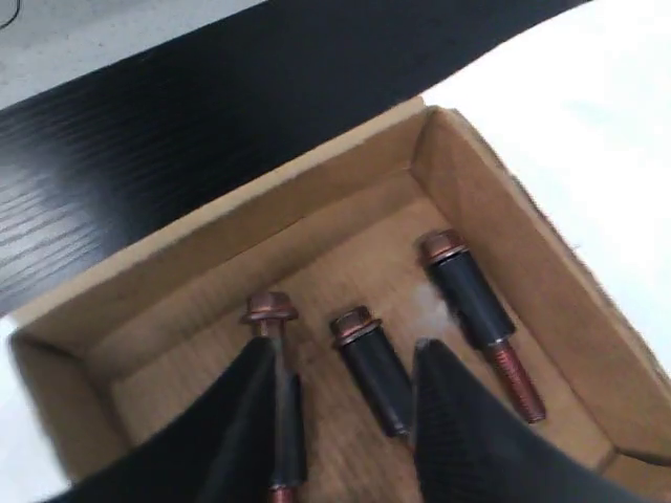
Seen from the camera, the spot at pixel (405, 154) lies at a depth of 8.3 in.
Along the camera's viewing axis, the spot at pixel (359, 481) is 7.1 in out.
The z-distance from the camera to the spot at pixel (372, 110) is 9.1 in.
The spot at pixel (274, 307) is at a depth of 7.3 in.
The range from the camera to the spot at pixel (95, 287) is 6.0 in.
